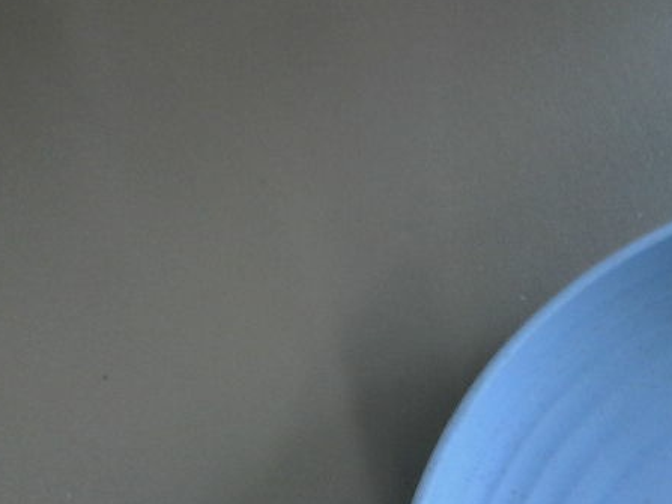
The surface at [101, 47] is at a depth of 18.7 cm.
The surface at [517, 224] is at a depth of 18.2 cm.
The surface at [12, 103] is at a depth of 18.6 cm.
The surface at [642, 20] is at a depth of 18.8 cm.
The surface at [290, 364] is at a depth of 17.8 cm.
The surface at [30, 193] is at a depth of 18.3 cm.
